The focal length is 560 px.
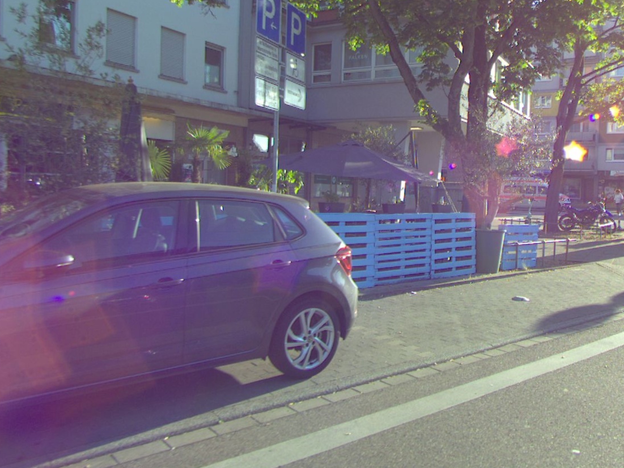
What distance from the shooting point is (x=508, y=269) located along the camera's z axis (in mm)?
9638

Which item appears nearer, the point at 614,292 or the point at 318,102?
the point at 614,292

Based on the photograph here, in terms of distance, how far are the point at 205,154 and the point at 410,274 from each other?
728 cm

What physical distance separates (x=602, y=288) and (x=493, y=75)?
12.7 feet

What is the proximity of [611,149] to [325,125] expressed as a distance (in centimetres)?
4376

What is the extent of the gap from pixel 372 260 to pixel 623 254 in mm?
7969

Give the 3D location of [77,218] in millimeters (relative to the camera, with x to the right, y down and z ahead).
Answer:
(-1448, -100, 3598)

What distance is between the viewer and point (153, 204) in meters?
3.92

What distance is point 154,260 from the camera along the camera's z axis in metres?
3.74

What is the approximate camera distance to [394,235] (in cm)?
855

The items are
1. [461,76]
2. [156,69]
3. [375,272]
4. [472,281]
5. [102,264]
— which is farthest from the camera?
[156,69]

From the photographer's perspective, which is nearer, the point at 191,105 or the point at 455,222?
the point at 455,222

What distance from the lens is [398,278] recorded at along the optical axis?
8.31m

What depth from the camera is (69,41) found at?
5474 millimetres

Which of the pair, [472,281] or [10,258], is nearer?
[10,258]

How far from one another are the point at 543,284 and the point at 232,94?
14.5m

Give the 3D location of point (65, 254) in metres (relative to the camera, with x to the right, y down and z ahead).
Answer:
(-1.40, 0.11, 3.33)

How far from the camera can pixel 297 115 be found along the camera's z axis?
23775 millimetres

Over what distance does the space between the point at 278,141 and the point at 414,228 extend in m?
17.8

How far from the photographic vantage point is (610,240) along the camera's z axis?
52.6 ft

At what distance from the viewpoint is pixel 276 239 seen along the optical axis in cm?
442

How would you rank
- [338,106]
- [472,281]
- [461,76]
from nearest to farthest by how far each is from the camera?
[472,281] → [461,76] → [338,106]

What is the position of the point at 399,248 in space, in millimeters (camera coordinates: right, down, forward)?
(1290, 203, 8259)
